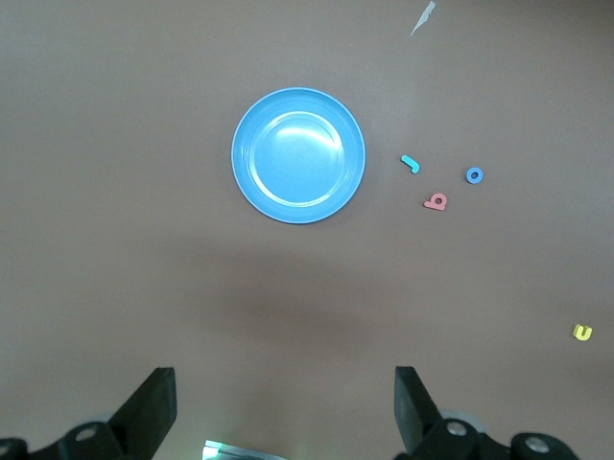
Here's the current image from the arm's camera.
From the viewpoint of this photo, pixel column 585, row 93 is 55.3 cm away.
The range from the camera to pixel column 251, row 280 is 60.3 cm.
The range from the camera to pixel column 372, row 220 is 58.7 cm.
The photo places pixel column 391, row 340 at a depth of 61.9 cm.
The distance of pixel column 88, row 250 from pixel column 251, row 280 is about 26.8 cm.
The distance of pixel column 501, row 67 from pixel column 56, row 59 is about 66.2 cm.
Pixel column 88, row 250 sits 59.7 cm from the camera.
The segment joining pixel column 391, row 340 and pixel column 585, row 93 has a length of 48.3 cm.
